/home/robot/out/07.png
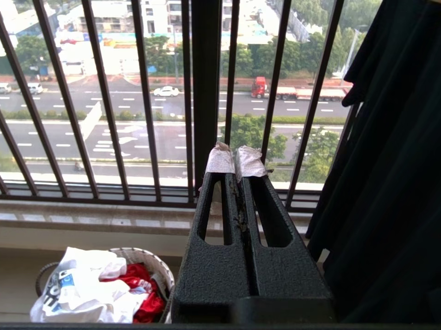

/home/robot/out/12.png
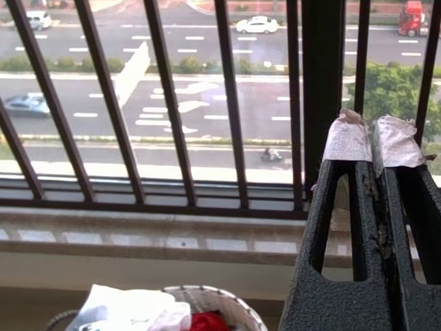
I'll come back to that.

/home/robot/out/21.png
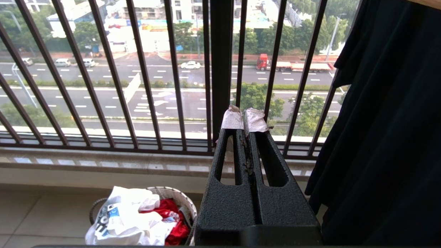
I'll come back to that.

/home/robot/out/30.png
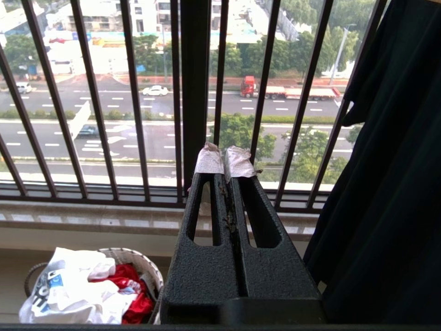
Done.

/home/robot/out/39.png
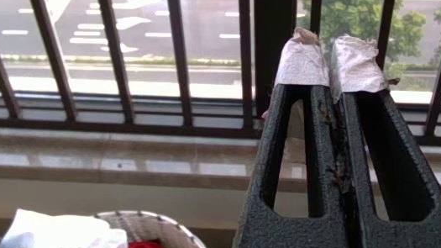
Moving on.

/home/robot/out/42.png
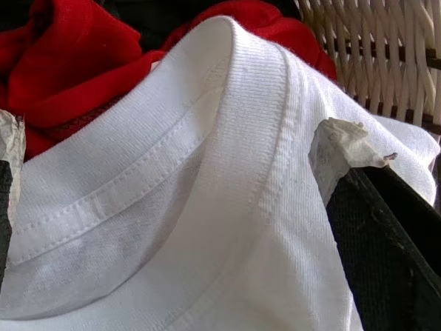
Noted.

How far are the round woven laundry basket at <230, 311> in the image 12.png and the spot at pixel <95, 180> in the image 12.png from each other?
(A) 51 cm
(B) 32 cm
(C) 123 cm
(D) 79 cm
(A) 51 cm
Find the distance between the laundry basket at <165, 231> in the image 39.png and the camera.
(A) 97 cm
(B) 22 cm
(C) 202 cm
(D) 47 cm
(A) 97 cm
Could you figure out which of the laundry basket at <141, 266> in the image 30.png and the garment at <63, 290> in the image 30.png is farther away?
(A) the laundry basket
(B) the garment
(A) the laundry basket
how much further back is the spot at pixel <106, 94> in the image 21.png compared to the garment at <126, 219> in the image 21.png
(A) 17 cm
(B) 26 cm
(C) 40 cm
(B) 26 cm
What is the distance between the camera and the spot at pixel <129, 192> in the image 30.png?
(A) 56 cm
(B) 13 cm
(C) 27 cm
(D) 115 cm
(D) 115 cm
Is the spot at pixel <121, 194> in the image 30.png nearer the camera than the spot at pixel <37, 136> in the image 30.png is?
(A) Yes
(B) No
(B) No
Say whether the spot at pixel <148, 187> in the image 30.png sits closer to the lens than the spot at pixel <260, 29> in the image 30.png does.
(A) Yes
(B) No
(B) No
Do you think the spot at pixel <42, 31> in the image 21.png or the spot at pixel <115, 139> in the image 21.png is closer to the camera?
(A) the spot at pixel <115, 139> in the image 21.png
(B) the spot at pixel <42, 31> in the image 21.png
(B) the spot at pixel <42, 31> in the image 21.png
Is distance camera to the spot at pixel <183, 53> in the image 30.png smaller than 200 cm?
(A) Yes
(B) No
(A) Yes
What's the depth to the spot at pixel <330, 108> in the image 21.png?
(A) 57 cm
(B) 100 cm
(B) 100 cm
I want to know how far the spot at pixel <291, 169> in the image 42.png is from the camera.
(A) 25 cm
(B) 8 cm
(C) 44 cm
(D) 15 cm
(D) 15 cm
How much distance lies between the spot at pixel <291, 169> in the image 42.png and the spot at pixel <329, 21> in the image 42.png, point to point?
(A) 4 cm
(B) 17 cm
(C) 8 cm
(B) 17 cm
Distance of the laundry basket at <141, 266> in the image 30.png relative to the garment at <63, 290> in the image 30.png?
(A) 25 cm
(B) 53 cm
(A) 25 cm
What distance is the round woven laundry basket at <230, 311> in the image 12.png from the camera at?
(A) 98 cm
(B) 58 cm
(A) 98 cm
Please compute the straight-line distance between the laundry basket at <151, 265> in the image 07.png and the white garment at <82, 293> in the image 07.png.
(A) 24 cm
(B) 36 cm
(A) 24 cm
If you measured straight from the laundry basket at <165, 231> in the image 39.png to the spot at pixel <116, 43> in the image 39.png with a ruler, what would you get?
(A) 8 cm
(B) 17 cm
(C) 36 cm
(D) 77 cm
(C) 36 cm
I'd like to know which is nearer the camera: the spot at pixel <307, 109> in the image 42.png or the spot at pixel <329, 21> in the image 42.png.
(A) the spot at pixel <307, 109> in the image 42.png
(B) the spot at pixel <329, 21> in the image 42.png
(A) the spot at pixel <307, 109> in the image 42.png
